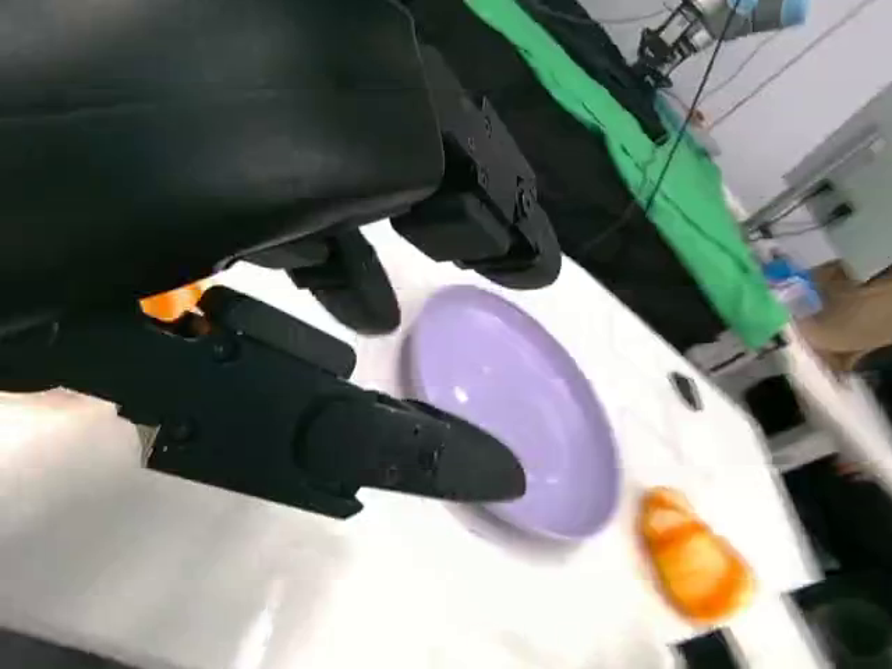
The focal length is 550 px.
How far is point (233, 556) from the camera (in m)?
0.223
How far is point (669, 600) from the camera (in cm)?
40.9
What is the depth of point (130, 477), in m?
0.214
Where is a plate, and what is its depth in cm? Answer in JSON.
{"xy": [512, 404], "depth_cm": 41.6}
